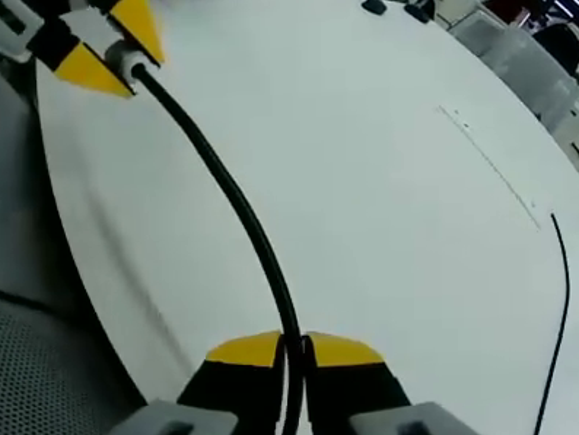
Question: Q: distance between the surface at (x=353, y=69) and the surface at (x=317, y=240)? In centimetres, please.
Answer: Straight line: 31.9 centimetres.

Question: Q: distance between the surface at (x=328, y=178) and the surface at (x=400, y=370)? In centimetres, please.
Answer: Straight line: 19.5 centimetres.

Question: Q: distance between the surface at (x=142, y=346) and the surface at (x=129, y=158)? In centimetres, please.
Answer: Straight line: 16.3 centimetres.

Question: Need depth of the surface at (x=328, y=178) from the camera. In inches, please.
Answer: Approximately 12.1 inches.

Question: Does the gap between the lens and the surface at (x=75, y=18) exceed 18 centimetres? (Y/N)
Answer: Y

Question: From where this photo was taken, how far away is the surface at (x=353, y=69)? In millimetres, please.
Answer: Looks like 443 millimetres.

